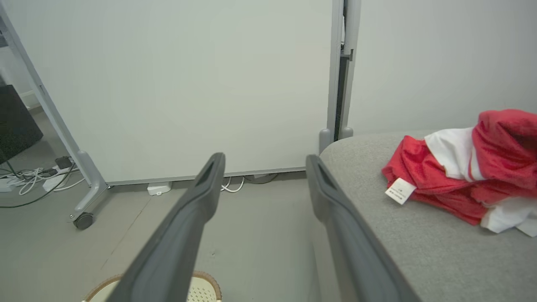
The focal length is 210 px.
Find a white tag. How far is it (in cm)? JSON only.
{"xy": [401, 189], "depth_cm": 26.9}
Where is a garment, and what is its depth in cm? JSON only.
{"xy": [468, 167], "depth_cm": 21.8}
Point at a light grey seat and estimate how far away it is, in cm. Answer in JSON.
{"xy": [463, 263], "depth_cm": 19.6}
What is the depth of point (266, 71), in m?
0.637
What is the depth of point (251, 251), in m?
0.622
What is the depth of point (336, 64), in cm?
62.8
